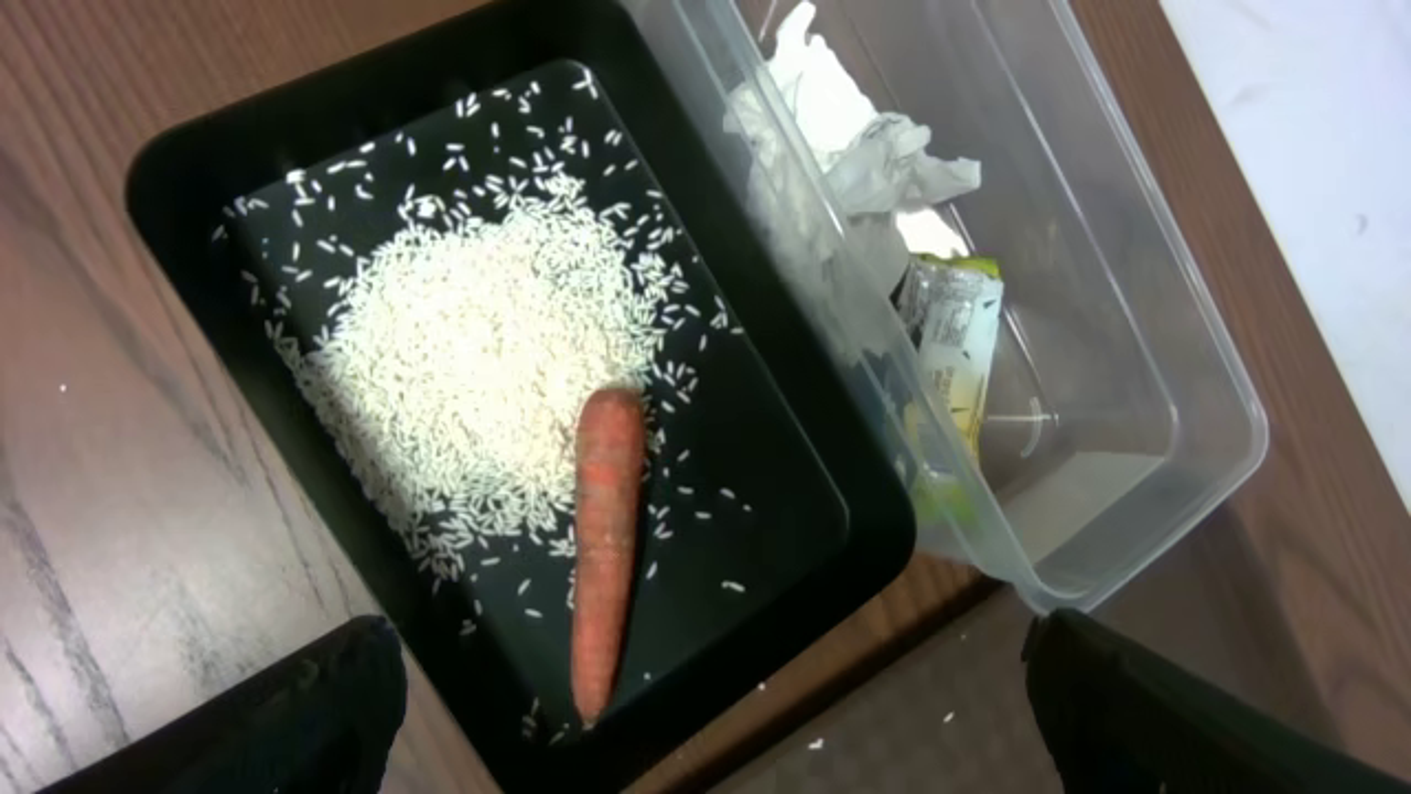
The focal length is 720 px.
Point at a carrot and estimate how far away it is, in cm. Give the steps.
Location: (609, 451)
Endpoints: (605, 709), (611, 389)
Apparent size = √((611 - 605)² + (709 - 389)²) = 320 px
Physical size ≈ 12.6 cm
Depth = focal length · physical size / apparent size = 720 · 12.6 / 320 = 28.4 cm
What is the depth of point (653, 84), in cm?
28.6
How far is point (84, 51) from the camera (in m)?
0.261
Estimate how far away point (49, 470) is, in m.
0.250
